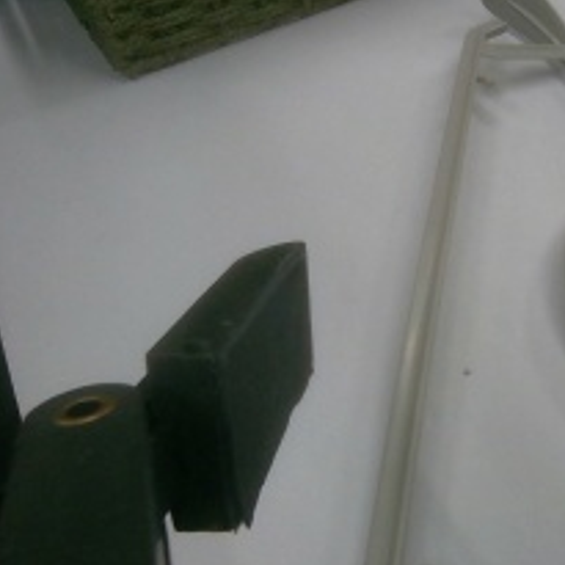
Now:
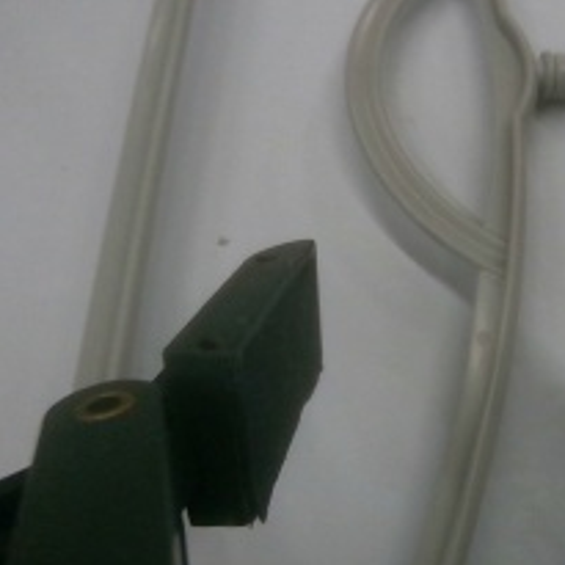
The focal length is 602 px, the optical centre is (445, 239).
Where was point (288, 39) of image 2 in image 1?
[511, 230]
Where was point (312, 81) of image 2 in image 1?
[531, 263]
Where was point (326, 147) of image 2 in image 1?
[543, 314]
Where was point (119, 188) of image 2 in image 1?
[394, 322]
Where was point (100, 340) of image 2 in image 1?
[383, 432]
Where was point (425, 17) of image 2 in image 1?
out of view
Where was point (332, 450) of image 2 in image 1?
[555, 543]
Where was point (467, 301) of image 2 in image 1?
out of view
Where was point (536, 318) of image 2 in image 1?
out of view
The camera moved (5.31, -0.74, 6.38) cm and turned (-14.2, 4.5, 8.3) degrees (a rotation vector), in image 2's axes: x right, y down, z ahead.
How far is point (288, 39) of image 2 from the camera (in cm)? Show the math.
Same point in image 1: (511, 230)
Lens distortion: small
Without the rotation = (511, 230) rotated by (14.2, -4.5, -8.3) degrees = (452, 72)
Disparity in x = 452 - 288 = 164 px
Pixels from centre = 452 - 445 = 7 px
Depth = (focal length * move right - pixels from centre * move ahead) / disparity = (602 * 5.31 - 7 * 6.38) / 164 = (3196.62 - 44.66) / 164 = 3151.96 / 164 = 19.2 cm
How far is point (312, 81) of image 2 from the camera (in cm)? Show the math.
Same point in image 1: (531, 263)
Lens distortion: small
Without the rotation = (531, 263) rotated by (14.2, -4.5, -8.3) degrees = (476, 103)
Disparity in x = 476 - 312 = 164 px
Pixels from centre = 476 - 445 = 31 px
Depth = (focal length * move right - pixels from centre * move ahead) / disparity = (602 * 5.31 - 31 * 6.38) / 164 = (3196.62 - 197.78) / 164 = 2998.84 / 164 = 18.3 cm
